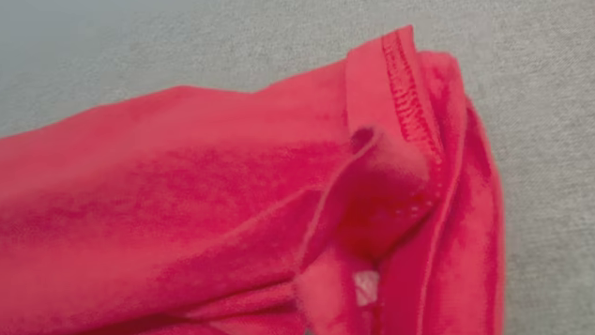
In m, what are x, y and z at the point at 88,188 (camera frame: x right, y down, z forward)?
(-0.057, 0.006, 0.136)

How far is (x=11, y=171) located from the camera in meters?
0.164

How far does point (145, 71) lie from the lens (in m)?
0.235

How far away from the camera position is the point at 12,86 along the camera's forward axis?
269 millimetres

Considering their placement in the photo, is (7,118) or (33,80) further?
(33,80)

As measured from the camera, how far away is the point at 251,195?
12.4 centimetres

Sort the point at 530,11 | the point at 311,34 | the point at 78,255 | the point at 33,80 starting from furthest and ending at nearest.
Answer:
the point at 33,80
the point at 311,34
the point at 530,11
the point at 78,255

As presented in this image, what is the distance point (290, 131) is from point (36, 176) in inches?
3.24

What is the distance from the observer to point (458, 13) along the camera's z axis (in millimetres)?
203

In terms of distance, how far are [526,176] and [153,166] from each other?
0.337 feet

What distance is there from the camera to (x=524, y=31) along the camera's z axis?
0.583ft

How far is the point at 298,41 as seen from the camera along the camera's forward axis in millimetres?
219

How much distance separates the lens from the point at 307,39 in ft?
0.716

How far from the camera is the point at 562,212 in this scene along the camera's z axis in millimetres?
111

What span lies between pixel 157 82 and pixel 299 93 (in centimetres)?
10.0

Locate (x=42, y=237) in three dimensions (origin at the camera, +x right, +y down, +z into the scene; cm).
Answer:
(-6.9, 1.9, 13.6)

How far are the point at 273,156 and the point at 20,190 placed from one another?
7.7 centimetres

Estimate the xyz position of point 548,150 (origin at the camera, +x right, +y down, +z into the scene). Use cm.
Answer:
(7.3, -0.6, 12.7)

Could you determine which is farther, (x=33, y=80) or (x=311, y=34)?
(x=33, y=80)

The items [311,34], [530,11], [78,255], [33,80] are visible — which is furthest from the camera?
[33,80]

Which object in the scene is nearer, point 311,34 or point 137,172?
point 137,172

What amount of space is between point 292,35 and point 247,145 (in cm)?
11.4

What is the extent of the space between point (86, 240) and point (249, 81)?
9.7 centimetres
